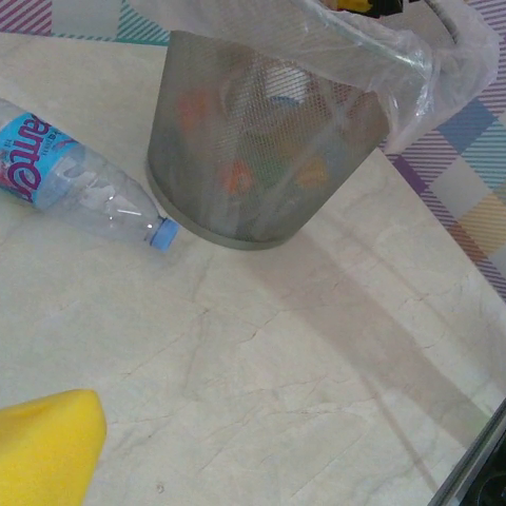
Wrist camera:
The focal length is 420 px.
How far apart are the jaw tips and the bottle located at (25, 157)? 14.3 inches, roughly.
